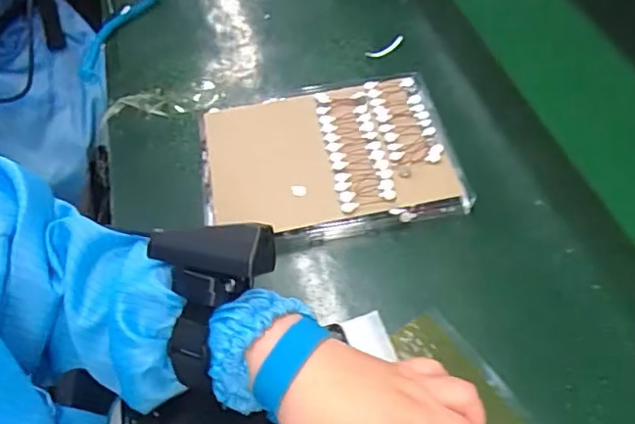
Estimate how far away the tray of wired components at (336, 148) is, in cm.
51.2
